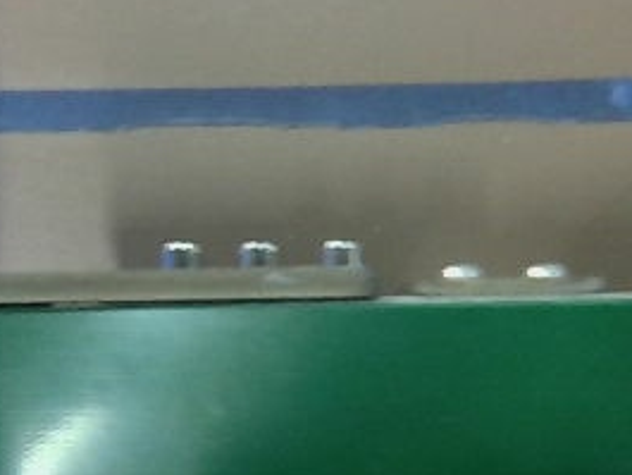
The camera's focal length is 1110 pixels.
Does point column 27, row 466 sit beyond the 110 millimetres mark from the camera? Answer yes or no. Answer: Yes.
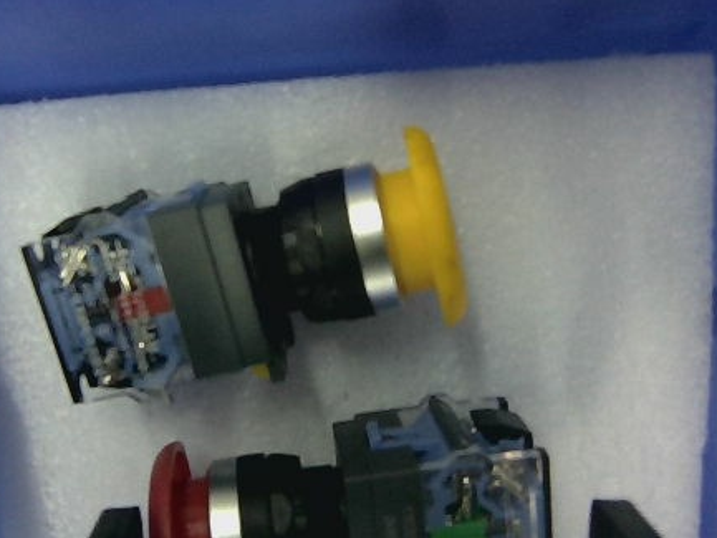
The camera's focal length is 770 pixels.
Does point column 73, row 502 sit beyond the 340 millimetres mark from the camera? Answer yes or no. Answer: No.
